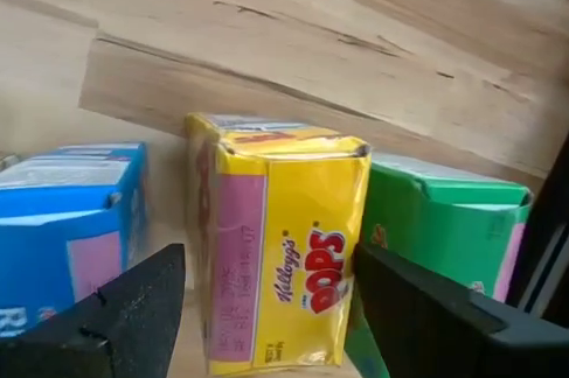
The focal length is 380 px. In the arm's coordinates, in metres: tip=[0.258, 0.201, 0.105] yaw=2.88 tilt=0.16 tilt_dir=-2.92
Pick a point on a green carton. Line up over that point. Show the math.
Green carton: at (445, 215)
Spot straight below the gripper: (275, 258)
Error right in the image ≈ 0.047 m
Error up in the image ≈ 0.013 m
Image right, in the arm's axes = (cos(yaw), sin(yaw)) = (cos(2.88), sin(2.88)) = (-0.966, 0.259)
Image up, in the arm's axes = (-sin(yaw), cos(yaw)) = (-0.259, -0.966)
Move = error right × image right + error up × image up = 0.047 × (-0.966, 0.259) + 0.013 × (-0.259, -0.966) = (-0.049, 0.000) m
Goal = tip + move = (0.258, 0.201) + (-0.049, 0.000) = (0.209, 0.201) m
Distance to move = √((-0.049)² + 0.000²) = 0.049 m
Lined up before the move (within 0.02 m)? 0.049 ≥ 0.02, so no
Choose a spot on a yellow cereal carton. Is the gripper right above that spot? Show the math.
Yellow cereal carton: at (279, 170)
Spot straight below the gripper: (275, 258)
Error right in the image ≈ -0.002 m
Error up in the image ≈ 0.026 m
Image right, in the arm's axes = (cos(yaw), sin(yaw)) = (cos(2.88), sin(2.88)) = (-0.966, 0.259)
Image up, in the arm's axes = (-sin(yaw), cos(yaw)) = (-0.259, -0.966)
Move = error right × image right + error up × image up = -0.002 × (-0.966, 0.259) + 0.026 × (-0.259, -0.966) = (-0.005, -0.026) m
Goal = tip + move = (0.258, 0.201) + (-0.005, -0.026) = (0.253, 0.175) m
Distance to move = √((-0.005)² + (-0.026)²) = 0.026 m
Lined up (within 0.02 m)? 0.026 ≥ 0.02, so no
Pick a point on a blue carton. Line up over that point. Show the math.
Blue carton: at (42, 229)
Spot straight below the gripper: (275, 258)
Error right in the image ≈ -0.058 m
Error up in the image ≈ 0.016 m
Image right, in the arm's axes = (cos(yaw), sin(yaw)) = (cos(2.88), sin(2.88)) = (-0.966, 0.259)
Image up, in the arm's axes = (-sin(yaw), cos(yaw)) = (-0.259, -0.966)
Move = error right × image right + error up × image up = -0.058 × (-0.966, 0.259) + 0.016 × (-0.259, -0.966) = (0.052, -0.030) m
Goal = tip + move = (0.258, 0.201) + (0.052, -0.030) = (0.310, 0.171) m
Distance to move = √(0.052² + (-0.030)²) = 0.060 m
Lined up before the move (within 0.02 m)? 0.060 ≥ 0.02, so no
